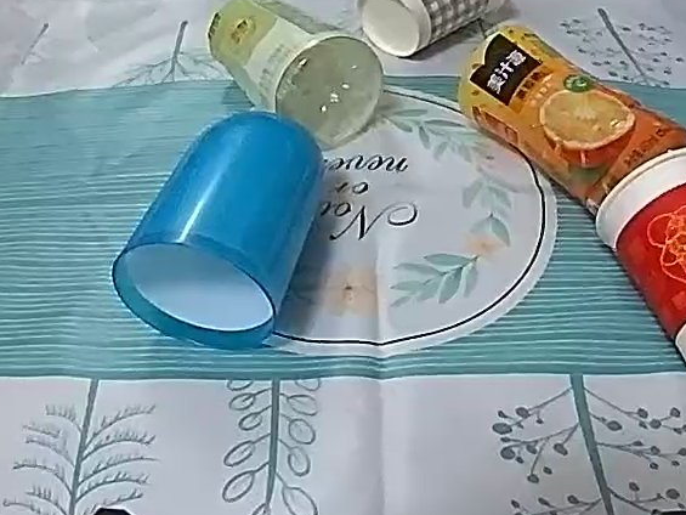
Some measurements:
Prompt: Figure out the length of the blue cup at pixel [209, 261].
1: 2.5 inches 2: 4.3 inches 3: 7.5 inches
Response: 2

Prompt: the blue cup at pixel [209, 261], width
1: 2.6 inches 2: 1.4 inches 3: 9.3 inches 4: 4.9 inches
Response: 1

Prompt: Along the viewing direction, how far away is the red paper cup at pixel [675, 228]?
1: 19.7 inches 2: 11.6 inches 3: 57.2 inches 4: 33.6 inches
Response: 2

